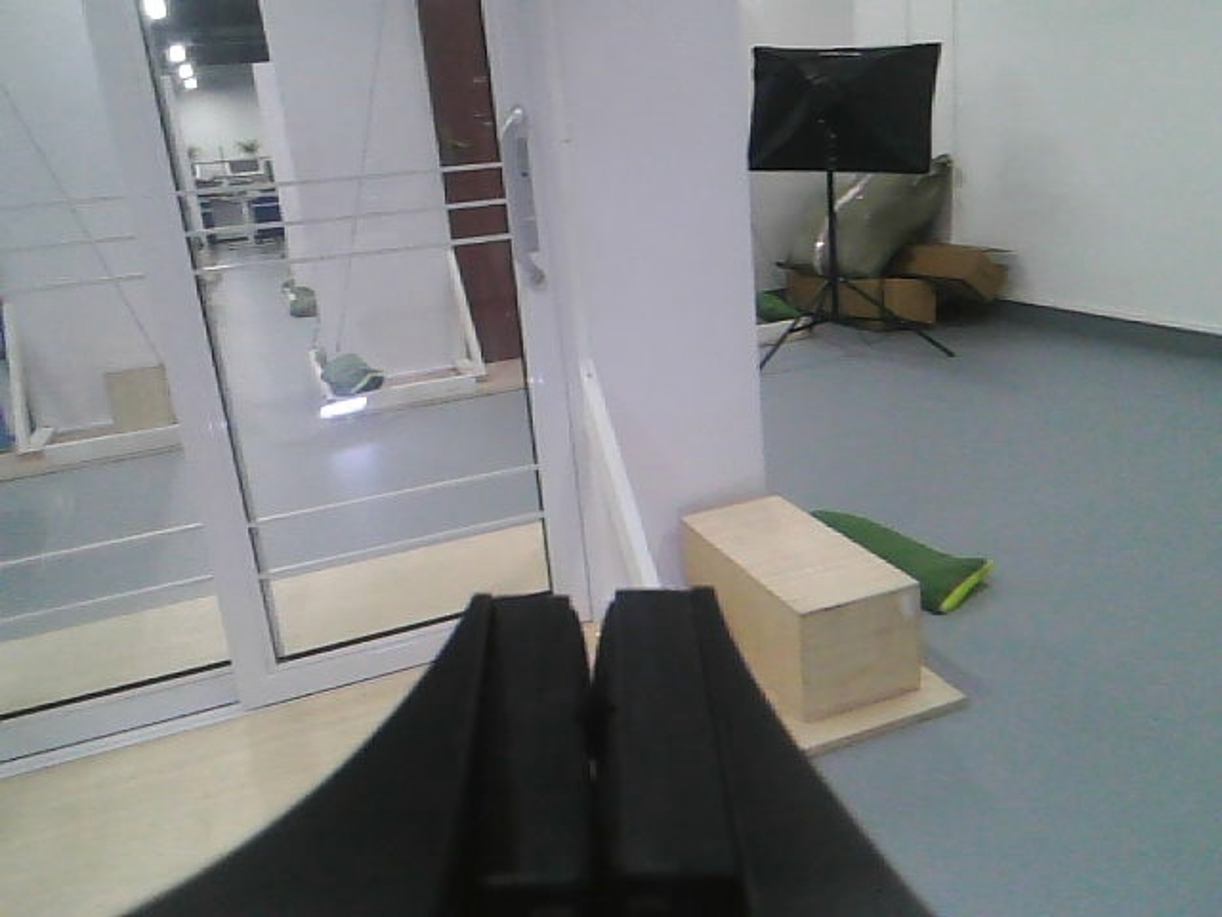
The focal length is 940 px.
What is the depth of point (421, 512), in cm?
184.2
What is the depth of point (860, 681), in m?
1.64
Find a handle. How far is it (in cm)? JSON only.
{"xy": [516, 148], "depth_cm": 173.2}
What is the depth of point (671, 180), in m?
1.87
